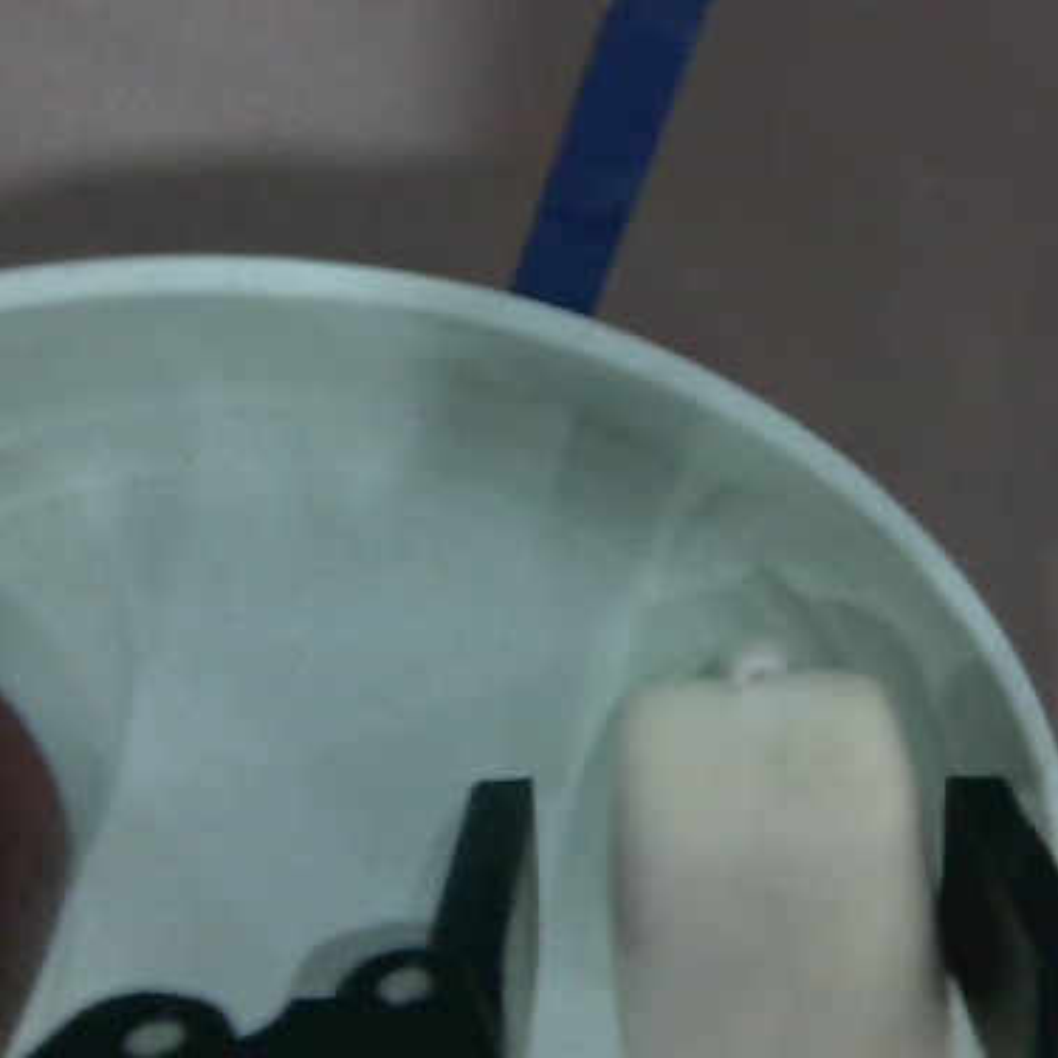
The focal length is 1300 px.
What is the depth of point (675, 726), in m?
0.148
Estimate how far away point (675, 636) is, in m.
0.159
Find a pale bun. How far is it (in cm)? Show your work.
Location: (768, 805)
Opposite edges: (613, 859), (926, 859)
Apparent size = 926 − 613 = 313 px
Actual size ≈ 3.4 cm
Depth = focal length × actual size ÷ apparent size = 1300 × 3.4 ÷ 313 = 14.1 cm
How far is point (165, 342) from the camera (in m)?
0.125
